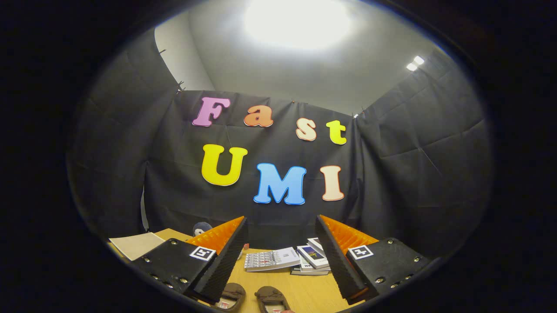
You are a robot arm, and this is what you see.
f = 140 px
depth reading for the spot at pixel x=301, y=148	108.0 cm
camera range to the spot at pixel x=322, y=263	41.3 cm
sensor-to-spot at pixel x=339, y=142 distance	114.8 cm
camera depth of the spot at pixel x=245, y=106	111.1 cm
viewer distance to the spot at pixel x=262, y=109	112.4 cm
the spot at pixel x=189, y=170 to the spot at pixel x=262, y=109 dist	80.4 cm
